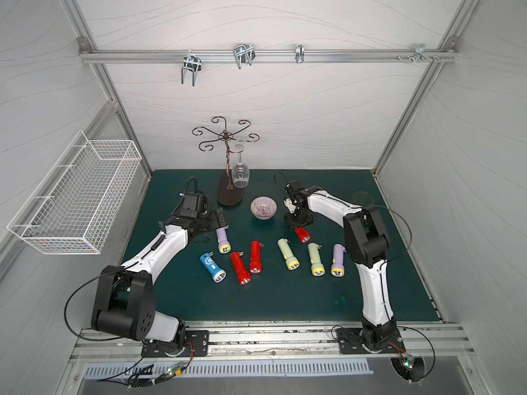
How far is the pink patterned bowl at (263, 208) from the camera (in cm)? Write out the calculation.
Real size ≈ 12.1 cm
Endpoints: (249, 208), (277, 208)
Size in the image = 277 - 249 = 28 px
Focal length ≈ 240 px
Depth = focal length * real size / size in the image = 240 * 12.1 / 28 = 103.7 cm
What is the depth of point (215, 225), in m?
0.808
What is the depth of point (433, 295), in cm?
90.2
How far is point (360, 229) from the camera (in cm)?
58.3
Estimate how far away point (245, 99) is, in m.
0.959
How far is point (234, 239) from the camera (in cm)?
96.6
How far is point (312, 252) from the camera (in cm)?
93.1
